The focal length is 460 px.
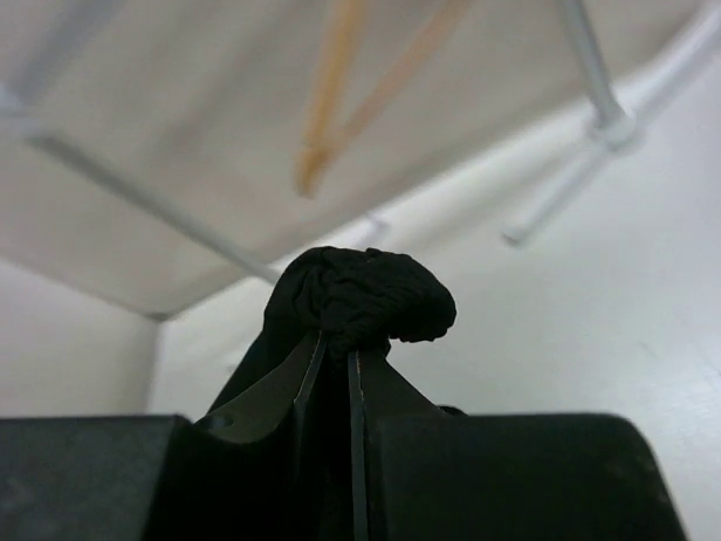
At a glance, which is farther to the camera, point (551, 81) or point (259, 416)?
point (551, 81)

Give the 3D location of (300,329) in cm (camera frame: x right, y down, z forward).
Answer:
(-1.9, 1.9, 14.7)

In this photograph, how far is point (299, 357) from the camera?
0.110m

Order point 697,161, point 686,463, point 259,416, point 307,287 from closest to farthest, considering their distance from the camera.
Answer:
point 259,416 < point 307,287 < point 686,463 < point 697,161

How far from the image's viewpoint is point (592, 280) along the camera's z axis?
525 millimetres

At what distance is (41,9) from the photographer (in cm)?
46.9

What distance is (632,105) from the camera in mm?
587

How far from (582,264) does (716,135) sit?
0.689 feet

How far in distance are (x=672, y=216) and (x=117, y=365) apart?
1023mm

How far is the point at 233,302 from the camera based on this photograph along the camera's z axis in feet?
2.982

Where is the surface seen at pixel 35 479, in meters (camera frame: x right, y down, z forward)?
(-0.022, 0.014, 0.030)

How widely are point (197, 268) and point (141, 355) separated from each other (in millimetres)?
287

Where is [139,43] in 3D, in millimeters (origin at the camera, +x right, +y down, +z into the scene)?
(-264, -272, 540)

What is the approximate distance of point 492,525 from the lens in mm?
28

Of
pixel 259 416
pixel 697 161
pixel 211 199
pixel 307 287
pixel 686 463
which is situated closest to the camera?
pixel 259 416

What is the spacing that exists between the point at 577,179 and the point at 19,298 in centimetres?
97.7

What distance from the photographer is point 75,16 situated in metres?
0.355

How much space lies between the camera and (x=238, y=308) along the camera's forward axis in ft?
2.928

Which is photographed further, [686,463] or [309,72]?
[309,72]

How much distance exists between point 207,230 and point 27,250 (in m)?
0.495

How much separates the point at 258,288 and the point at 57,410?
17.11 inches

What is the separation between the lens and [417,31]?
1.755 ft

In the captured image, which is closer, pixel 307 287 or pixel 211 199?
pixel 307 287
